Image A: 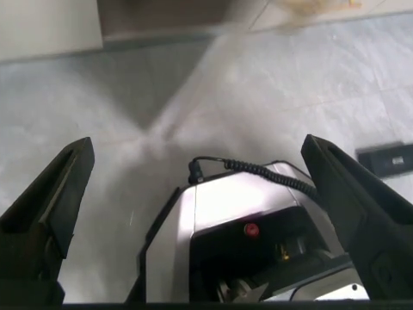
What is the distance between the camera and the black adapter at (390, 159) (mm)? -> 951mm
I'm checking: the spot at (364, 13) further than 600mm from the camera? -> yes
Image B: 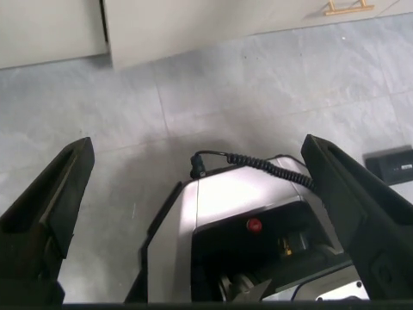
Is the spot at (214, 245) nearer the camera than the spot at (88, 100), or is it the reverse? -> the spot at (214, 245)
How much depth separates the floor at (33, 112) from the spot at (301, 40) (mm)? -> 265mm
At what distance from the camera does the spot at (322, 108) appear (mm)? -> 946mm
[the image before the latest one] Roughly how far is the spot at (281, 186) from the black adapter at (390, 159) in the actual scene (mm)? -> 555mm
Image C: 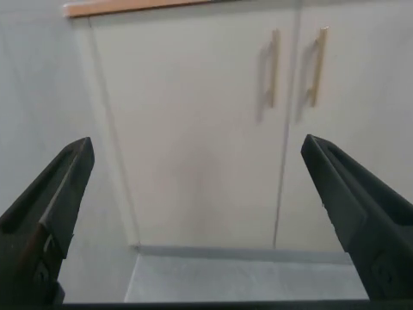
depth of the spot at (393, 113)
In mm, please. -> 623mm
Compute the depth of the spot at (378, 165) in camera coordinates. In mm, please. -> 686mm
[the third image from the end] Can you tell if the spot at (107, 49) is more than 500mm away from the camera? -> yes
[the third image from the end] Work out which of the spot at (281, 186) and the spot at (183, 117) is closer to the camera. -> the spot at (281, 186)
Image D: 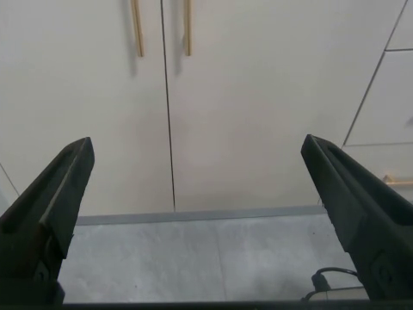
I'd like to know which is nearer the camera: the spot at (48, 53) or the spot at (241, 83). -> the spot at (48, 53)
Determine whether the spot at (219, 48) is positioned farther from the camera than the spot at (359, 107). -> no
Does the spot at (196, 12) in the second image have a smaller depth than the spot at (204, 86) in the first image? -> yes
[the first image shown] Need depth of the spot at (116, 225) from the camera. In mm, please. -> 720mm
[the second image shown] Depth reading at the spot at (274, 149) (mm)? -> 873mm
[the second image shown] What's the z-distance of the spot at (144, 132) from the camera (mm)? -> 767mm
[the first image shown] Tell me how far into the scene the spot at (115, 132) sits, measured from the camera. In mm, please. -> 755mm
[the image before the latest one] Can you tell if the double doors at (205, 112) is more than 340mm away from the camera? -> yes
